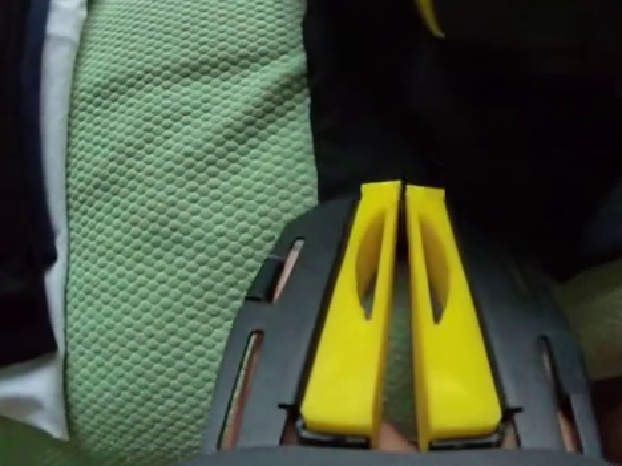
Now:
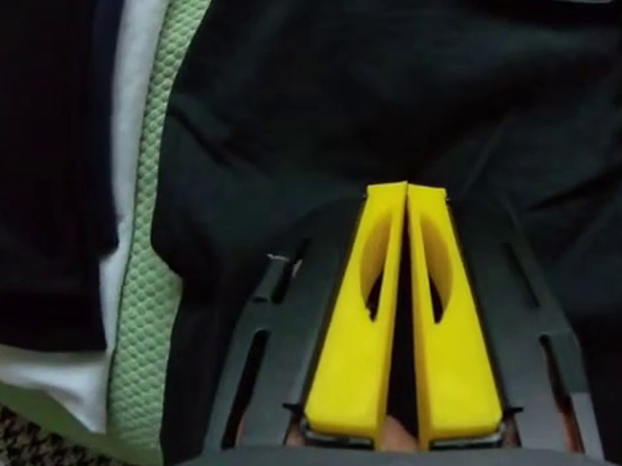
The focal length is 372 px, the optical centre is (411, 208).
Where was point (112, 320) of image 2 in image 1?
[59, 323]
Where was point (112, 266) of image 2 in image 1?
[54, 275]
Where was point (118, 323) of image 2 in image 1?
[66, 326]
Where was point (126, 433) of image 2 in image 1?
[91, 439]
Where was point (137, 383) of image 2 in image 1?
[89, 379]
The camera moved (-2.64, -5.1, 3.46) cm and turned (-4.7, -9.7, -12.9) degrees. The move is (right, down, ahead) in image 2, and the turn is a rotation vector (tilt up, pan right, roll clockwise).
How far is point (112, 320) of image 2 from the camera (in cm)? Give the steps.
Match in image 1: (59, 323)
Lens distortion: too large to triangulate
Estimated depth ≈ 15.7 cm
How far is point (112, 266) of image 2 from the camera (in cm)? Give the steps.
Match in image 1: (54, 275)
Lens distortion: too large to triangulate
Estimated depth ≈ 16.1 cm
